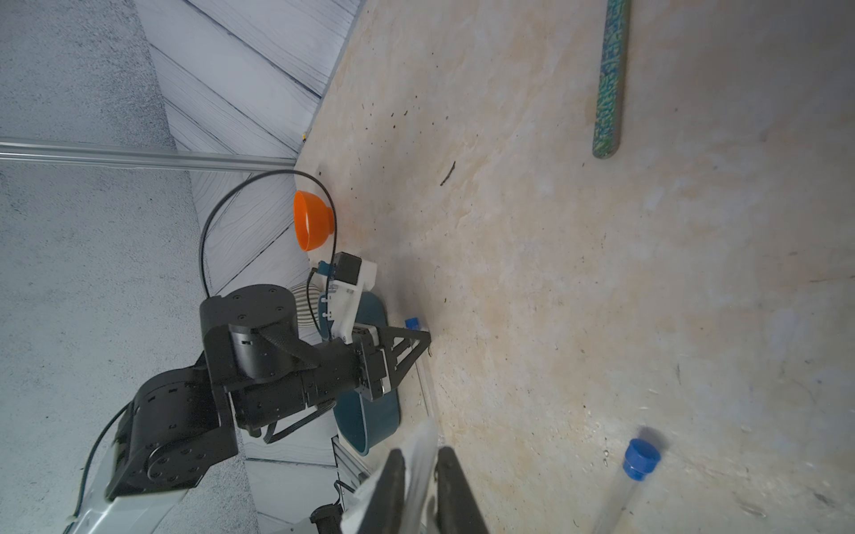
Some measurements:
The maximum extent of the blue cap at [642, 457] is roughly 2.4 centimeters.
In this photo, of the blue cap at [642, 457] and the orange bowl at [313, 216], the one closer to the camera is the blue cap.
